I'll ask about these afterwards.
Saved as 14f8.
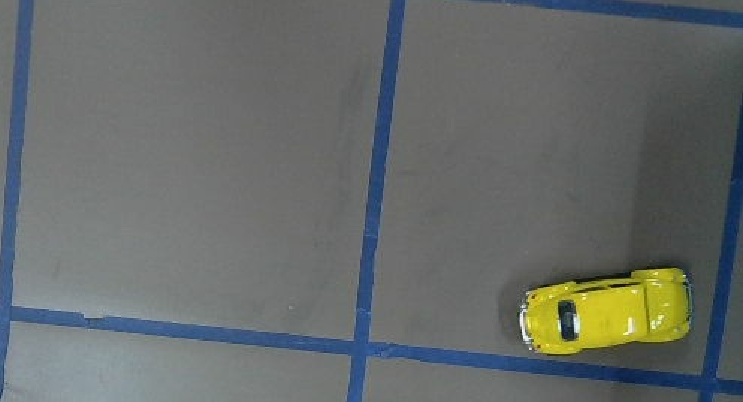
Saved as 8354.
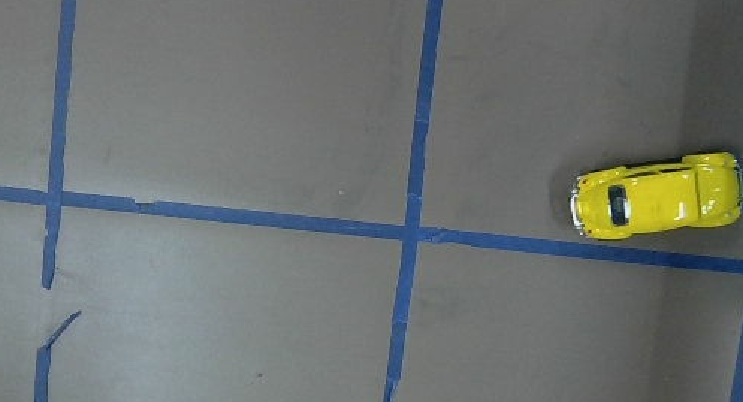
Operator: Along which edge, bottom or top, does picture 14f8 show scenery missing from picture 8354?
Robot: top
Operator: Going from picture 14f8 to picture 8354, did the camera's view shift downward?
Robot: yes
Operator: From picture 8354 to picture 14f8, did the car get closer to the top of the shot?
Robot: no
